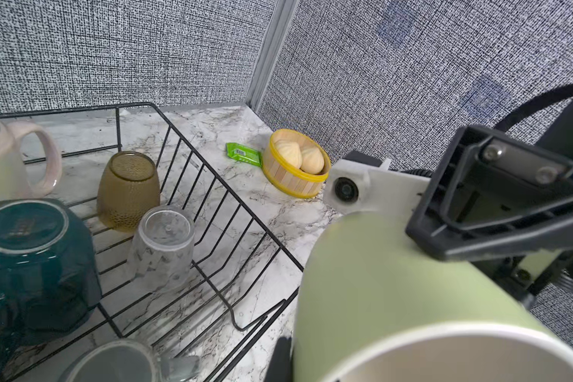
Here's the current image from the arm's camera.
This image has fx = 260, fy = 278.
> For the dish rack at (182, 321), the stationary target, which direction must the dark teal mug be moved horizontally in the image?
right
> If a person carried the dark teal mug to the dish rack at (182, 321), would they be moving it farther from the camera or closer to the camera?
farther
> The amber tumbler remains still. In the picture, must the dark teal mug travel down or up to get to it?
up
